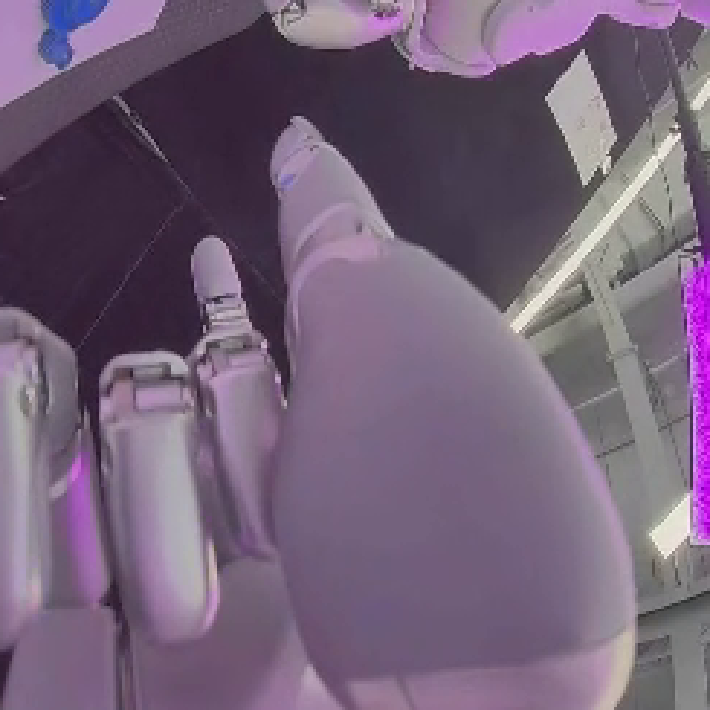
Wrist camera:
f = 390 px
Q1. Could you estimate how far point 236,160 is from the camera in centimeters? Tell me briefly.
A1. Roughly 86.1 cm.

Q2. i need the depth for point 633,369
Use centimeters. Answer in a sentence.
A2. It's roughly 211.9 cm from the lens.

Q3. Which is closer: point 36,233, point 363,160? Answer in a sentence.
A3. Point 36,233 is closer.

